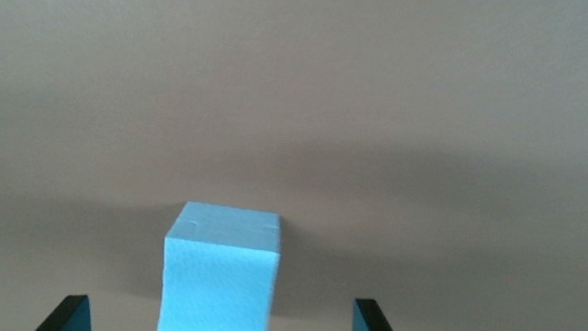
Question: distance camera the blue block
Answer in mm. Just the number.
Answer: 230

